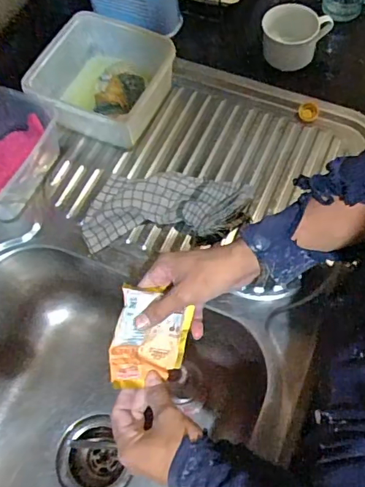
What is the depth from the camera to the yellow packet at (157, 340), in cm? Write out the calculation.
Opposite edges: (128, 285), (128, 389)
Physical span parallel to the image plane ≈ 11.5 cm
Span in the image = 389 - 285 = 104 px
Focal length ≈ 470 px
Depth = focal length × physical span / span in the image = 470 × 11.5 / 104 = 52.0 cm
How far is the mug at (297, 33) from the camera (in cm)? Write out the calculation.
Opposite edges: (261, 26), (333, 26)
Physical span parallel to the image plane ≈ 11.3 cm
Span in the image = 333 - 261 = 72 px
Depth = focal length × physical span / span in the image = 470 × 11.3 / 72 = 73.8 cm
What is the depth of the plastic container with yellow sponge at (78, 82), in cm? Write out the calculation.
Opposite edges: (41, 53), (164, 99)
Physical span parallel to the image plane ≈ 19.4 cm
Span in the image = √((164 - 41)² + (99 - 53)²) = 131 px
Depth = focal length × physical span / span in the image = 470 × 19.4 / 131 = 69.6 cm
